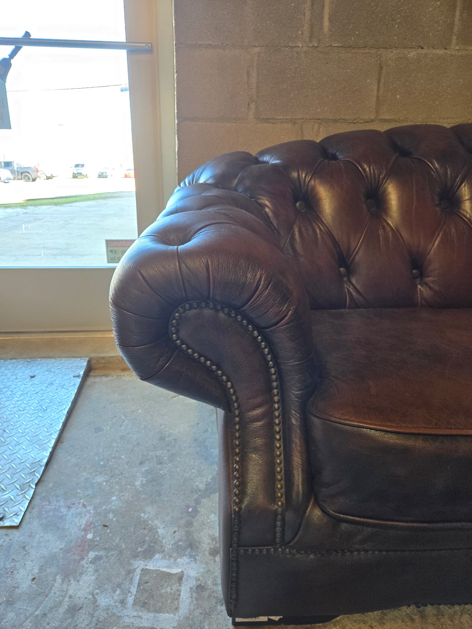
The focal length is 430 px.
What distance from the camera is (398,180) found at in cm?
122

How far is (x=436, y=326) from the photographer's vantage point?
0.93 metres

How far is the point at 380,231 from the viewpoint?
3.96 ft

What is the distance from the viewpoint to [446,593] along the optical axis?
797mm

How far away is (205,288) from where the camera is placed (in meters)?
0.62

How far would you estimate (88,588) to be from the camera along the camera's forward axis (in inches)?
35.0

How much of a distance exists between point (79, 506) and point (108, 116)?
142cm

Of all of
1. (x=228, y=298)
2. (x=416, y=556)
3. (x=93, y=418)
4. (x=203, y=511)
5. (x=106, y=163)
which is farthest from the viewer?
(x=106, y=163)

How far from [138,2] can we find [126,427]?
1.51 metres

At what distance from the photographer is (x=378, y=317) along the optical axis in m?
1.01

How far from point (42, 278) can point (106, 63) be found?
0.90 metres

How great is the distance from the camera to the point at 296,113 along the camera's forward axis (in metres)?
1.55

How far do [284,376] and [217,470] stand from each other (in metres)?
0.59

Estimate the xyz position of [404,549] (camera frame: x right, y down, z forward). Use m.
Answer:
(0.29, 0.41, 0.75)

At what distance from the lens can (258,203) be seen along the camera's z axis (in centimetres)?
115

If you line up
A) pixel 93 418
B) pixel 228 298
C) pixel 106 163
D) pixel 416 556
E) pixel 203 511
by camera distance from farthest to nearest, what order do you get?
pixel 106 163
pixel 93 418
pixel 203 511
pixel 416 556
pixel 228 298

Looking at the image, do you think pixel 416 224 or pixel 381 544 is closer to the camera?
pixel 381 544

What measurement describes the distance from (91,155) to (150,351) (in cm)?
138

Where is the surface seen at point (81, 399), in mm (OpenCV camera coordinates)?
(-563, 311, 1582)

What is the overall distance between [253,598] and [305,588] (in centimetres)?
9

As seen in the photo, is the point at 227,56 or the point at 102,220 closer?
the point at 227,56

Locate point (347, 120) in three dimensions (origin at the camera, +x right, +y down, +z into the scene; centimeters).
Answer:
(40, -70, 157)

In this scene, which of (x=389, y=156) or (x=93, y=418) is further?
(x=93, y=418)
